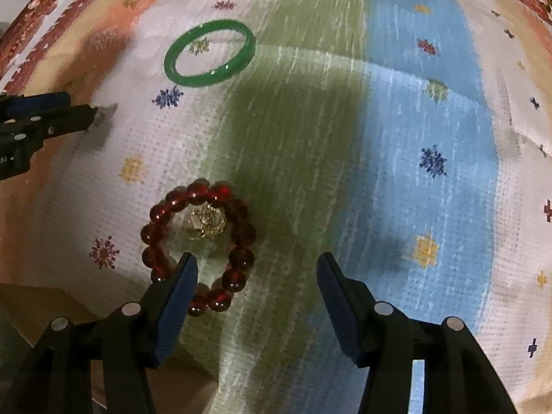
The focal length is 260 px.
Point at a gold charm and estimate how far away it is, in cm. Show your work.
Pixel: (203, 222)
Opposite edges: (199, 207), (208, 236)
Apparent span = sqrt((208 - 199)**2 + (236 - 207)**2) = 30 px
True span ~ 1.7 cm
Depth = focal length * true span / apparent span = 260 * 1.7 / 30 = 14.7 cm
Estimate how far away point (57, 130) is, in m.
0.124
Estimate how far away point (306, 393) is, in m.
0.112
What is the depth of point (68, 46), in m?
0.221
